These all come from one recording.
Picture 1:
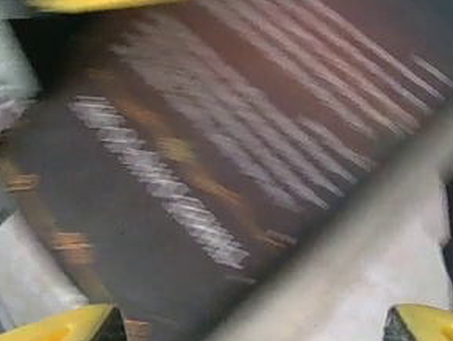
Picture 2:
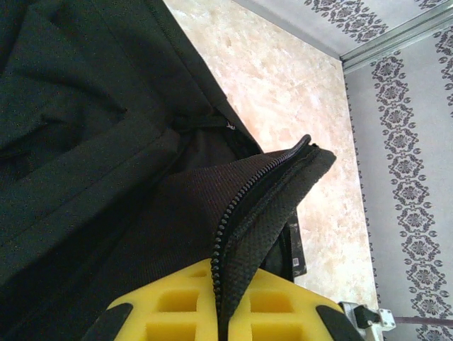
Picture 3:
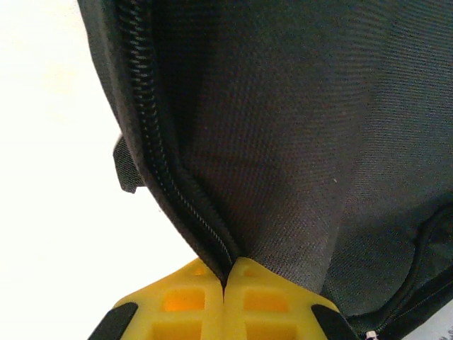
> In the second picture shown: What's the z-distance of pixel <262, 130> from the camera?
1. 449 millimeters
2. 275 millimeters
1
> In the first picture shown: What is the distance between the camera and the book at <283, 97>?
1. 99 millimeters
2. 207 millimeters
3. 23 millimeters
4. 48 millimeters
2
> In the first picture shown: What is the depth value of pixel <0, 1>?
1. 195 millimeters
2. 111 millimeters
1
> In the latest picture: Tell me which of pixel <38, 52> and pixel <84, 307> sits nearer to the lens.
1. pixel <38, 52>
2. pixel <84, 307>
1
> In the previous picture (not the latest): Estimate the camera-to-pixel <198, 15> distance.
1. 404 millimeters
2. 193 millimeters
1
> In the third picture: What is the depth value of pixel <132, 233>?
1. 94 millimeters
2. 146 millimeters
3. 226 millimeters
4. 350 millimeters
3
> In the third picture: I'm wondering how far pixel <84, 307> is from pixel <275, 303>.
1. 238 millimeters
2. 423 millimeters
1
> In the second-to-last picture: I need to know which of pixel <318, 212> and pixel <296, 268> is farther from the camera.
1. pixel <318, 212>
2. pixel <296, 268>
1
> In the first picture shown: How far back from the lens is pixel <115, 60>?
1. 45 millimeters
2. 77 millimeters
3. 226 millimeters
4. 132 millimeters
3
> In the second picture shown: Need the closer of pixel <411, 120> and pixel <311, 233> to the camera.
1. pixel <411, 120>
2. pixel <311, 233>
2
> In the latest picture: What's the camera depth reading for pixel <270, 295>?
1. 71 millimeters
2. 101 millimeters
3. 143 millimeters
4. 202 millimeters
1
